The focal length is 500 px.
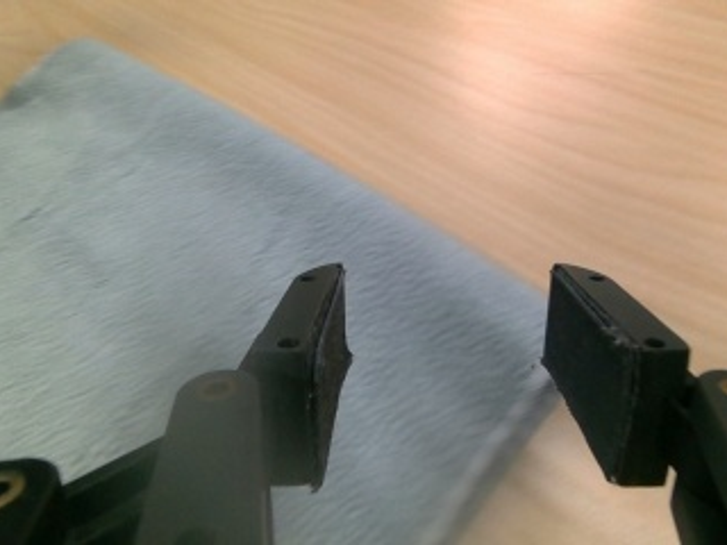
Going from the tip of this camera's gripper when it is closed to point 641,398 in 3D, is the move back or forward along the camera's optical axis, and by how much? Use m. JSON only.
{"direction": "back", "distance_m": 0.042}

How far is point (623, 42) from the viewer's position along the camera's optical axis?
0.255 meters

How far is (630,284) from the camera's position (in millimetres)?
174

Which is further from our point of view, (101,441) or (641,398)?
(101,441)

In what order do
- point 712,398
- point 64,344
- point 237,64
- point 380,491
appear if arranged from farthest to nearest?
1. point 237,64
2. point 64,344
3. point 380,491
4. point 712,398

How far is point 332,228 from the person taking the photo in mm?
214

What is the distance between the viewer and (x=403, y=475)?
148 millimetres

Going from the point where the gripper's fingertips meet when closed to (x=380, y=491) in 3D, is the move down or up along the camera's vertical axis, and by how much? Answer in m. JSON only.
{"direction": "down", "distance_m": 0.059}

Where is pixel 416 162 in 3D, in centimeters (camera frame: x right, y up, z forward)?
(2.6, 5.2, 23.3)

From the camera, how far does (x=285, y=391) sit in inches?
2.93

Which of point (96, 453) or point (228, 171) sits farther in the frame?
point (228, 171)

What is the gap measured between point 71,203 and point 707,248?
29.5 cm

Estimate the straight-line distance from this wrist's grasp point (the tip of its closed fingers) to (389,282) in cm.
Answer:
8.0

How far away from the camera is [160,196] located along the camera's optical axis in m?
0.251

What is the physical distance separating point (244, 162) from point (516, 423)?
0.181 meters

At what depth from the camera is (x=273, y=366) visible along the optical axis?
7.4 centimetres

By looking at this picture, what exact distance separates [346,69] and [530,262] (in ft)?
0.560

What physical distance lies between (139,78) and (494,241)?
0.825ft

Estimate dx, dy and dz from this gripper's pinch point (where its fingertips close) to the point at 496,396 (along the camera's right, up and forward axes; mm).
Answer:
(25, -34, 45)

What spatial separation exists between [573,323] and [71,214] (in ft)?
0.840

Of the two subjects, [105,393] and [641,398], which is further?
[105,393]

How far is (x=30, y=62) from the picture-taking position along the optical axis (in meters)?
0.375

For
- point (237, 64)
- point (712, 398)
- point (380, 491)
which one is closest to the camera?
point (712, 398)

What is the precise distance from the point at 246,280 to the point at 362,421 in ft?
0.262

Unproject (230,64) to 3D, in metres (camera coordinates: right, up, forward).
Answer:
(-0.083, 0.132, 0.319)

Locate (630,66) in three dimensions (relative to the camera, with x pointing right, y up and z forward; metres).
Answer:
(0.137, 0.106, 0.242)

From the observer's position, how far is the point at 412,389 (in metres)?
0.164
